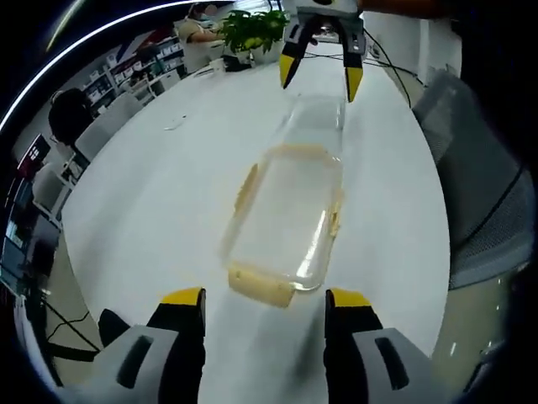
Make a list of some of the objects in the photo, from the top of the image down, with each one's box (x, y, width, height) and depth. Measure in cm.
- white chair: [159, 70, 21, 21]; 227.9 cm
- white chair: [130, 79, 26, 26]; 192.7 cm
- clear glass container: [269, 96, 77, 62]; 28.9 cm
- clear container lid: [222, 98, 120, 208]; 18.1 cm

